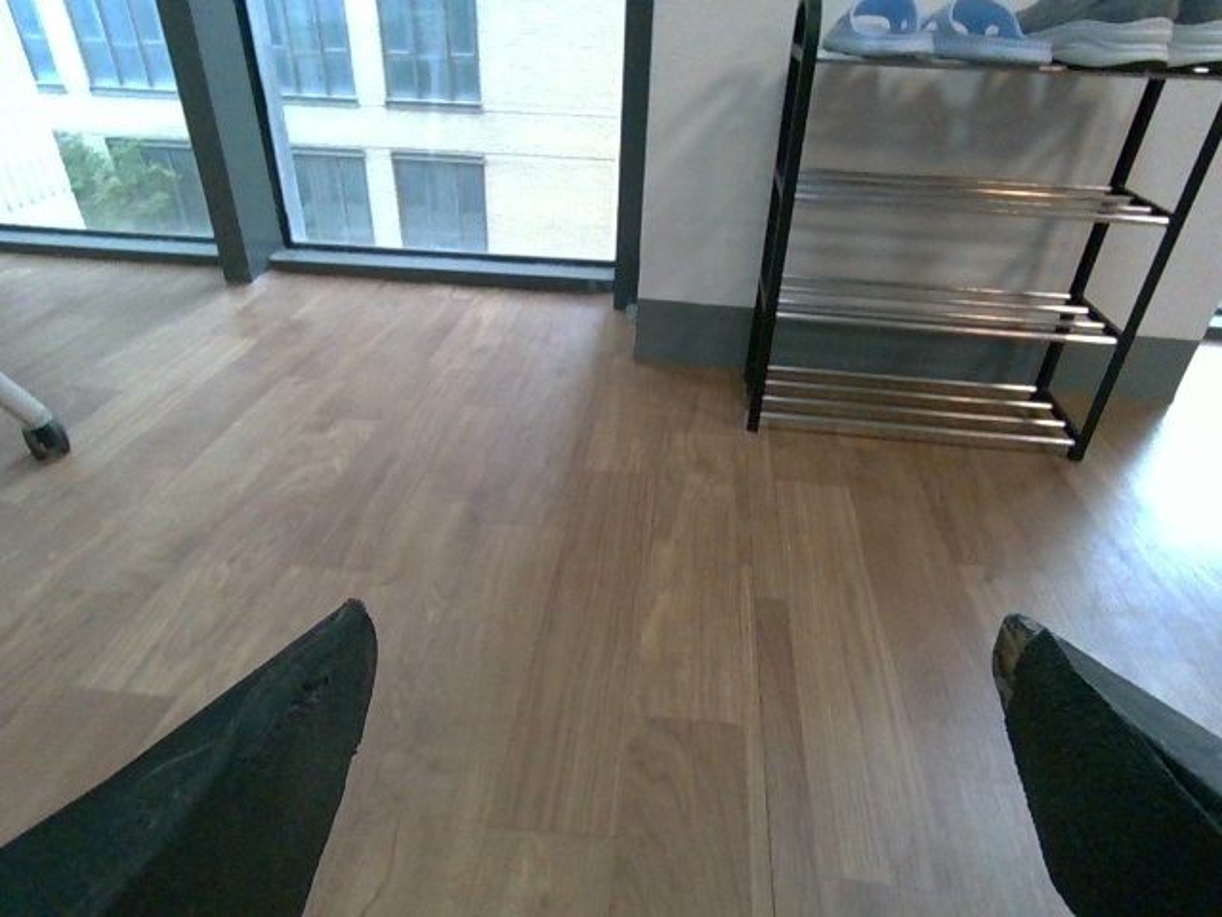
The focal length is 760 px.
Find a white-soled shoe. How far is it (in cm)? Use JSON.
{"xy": [881, 27], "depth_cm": 90.8}
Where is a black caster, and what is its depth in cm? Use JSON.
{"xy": [48, 440], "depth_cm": 107.5}
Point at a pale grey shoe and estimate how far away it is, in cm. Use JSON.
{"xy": [1093, 33], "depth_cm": 87.0}
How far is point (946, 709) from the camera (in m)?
0.720
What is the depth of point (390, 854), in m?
0.590
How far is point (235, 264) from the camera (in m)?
1.700
